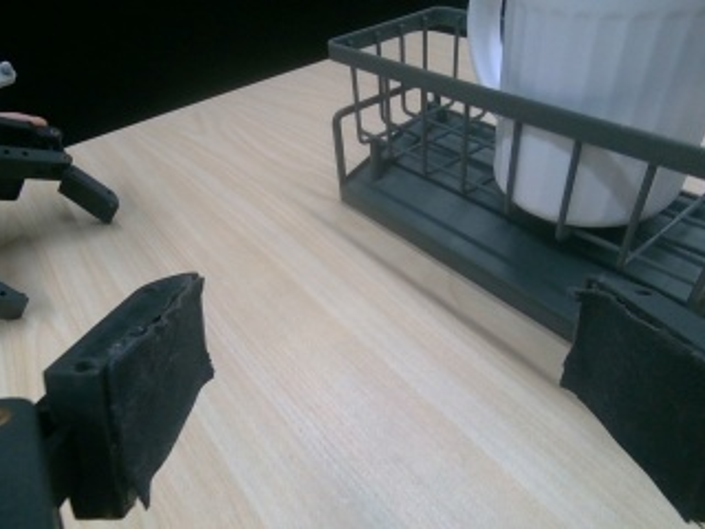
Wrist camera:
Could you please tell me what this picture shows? It shows a white ribbed mug in a dark wire rack on a light wooden table, with black gripper fingers in the foreground.
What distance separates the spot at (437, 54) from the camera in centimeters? approx. 55.2 centimetres
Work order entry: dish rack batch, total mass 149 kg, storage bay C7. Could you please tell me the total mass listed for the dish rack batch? The listed total mass is 149 kg.
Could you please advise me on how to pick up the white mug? Grip it gently by its handle or sides and lift it straight up so that it clears the wire rails.
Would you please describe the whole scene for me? A light wood-grain tabletop fills most of the view, with a very dark background behind it. A dark grey wire rack holding a white mug stands on the right, and part of another black mechanical device is visible on the left. Two black padded gripper fingers reach in from the lower corners.
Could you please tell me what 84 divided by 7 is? 84 divided by 7 is 12.
